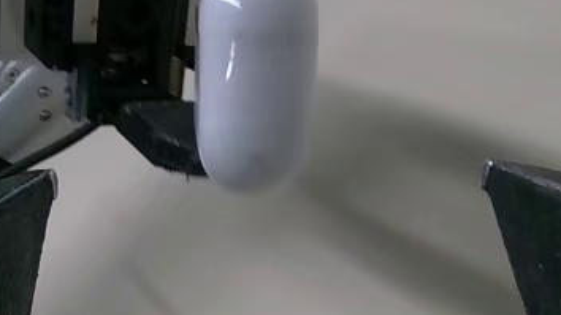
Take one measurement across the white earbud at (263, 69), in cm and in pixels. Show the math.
Real size ≈ 2.1 cm
Edges: (196, 67), (314, 71)
Size in pixels = √((314 − 196)² + (71 − 67)²) = 118 px
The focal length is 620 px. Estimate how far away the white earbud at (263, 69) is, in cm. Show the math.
Depth = focal length × real size ÷ size in pixels = 620 × 2.1 ÷ 118 = 11.0 cm
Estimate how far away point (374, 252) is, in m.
0.25
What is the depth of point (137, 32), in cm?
19.6
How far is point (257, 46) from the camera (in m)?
0.10
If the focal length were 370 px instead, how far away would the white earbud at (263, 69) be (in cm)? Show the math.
Depth = focal length × real size ÷ size in pixels = 370 × 2.1 ÷ 118 = 6.6 cm
